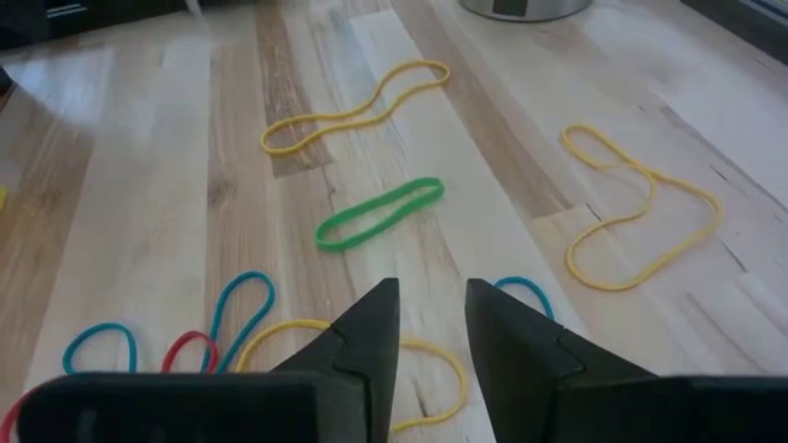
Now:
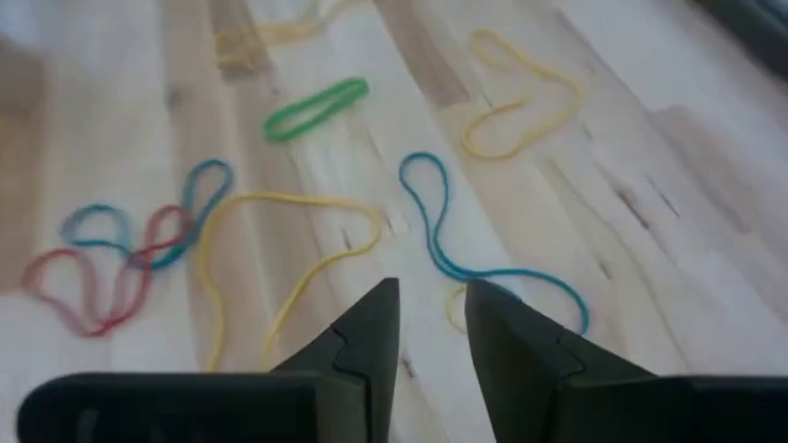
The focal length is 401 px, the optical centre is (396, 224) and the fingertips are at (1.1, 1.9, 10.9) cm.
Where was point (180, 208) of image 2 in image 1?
[207, 336]
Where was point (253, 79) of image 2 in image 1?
[307, 174]
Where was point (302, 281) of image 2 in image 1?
out of view
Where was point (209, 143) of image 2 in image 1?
[251, 251]
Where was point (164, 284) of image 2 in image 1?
out of view
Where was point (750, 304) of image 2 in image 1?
out of view
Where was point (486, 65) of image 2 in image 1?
[588, 168]
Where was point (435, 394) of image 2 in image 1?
out of view
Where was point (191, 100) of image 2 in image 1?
[235, 198]
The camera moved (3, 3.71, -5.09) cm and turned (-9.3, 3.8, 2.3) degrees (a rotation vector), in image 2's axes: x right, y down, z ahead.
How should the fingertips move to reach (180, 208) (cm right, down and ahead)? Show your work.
Same point in image 1: (207, 336)
Lens distortion: small
Without the rotation = (207, 336) rotated by (9.3, -3.8, -2.3) degrees = (184, 279)
Parallax in y = 279 - 208 = 71 px
Pixels from centre = 279 - 224 = 55 px
Depth = (focal length × move down - pixels from centre × move ahead) / parallax = (401 × 3.71 - 55 × (-5.09)) / 71 = (1487.71 - (-279.95)) / 71 = 1767.66 / 71 = 24.9 cm
Right of the camera = (x - centre x) × depth / focal length = (180 - 396) × 24.9 / 401 = -13.4 cm
Down from the camera = (y - centre y) × depth / focal length = (208 - 224) × 24.9 / 401 = -1.0 cm
From the fingertips = (right, down, depth) - fingertips = (-13.4, -1.0, 24.9) - (1.1, 1.9, 10.9) = (-14.5, -2.9, 14.0) cm
Would closing now pinch that exact spot? no
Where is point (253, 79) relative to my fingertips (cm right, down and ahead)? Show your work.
Same point in image 1: (307, 174)
Lens distortion: small
Without the rotation = (307, 174) rotated by (9.3, -3.8, -2.3) degrees = (272, 109)
Parallax in y = 109 - 79 = 30 px
Pixels from centre = 109 - 224 = -115 px
Depth = (focal length × move down - pixels from centre × move ahead) / parallax = (401 × 3.71 - (-115) × (-5.09)) / 30 = (1487.71 - 585.35) / 30 = 902.36 / 30 = 30.1 cm
Right of the camera ≈ -10.9 cm
Down from the camera ≈ -11.0 cm
From the fingertips = (right, down, depth) - fingertips = (-10.9, -11.0, 30.1) - (1.1, 1.9, 10.9) = (-12.0, -12.9, 19.2) cm
Would closing now pinch that exact spot? no
